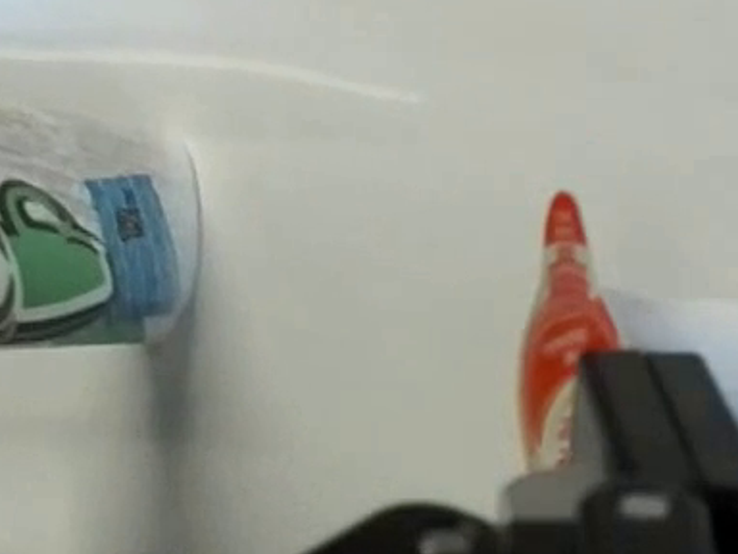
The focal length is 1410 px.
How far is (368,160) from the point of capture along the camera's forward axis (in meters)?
0.327

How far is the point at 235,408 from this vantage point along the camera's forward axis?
0.386 metres

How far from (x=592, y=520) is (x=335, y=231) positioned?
0.220 m

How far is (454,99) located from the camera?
0.295m

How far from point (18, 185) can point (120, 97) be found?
0.115m

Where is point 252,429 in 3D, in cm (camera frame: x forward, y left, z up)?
(37.4, 3.1, -4.1)

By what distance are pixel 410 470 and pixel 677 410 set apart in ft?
0.506

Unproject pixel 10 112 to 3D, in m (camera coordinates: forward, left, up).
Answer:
(0.402, 0.102, 0.046)

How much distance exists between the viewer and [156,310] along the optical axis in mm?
419

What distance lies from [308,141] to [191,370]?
3.72 inches

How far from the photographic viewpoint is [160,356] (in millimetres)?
445

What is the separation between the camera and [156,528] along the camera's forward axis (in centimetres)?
43.6

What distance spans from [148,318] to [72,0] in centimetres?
19.2

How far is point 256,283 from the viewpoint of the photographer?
14.94 inches

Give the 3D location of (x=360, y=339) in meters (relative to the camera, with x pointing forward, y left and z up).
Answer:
(0.324, 0.002, -0.014)

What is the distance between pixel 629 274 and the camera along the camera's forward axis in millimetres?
237

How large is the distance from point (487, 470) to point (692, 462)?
135 mm

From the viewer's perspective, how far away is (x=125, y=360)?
1.563 ft

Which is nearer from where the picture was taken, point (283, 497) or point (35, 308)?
point (283, 497)
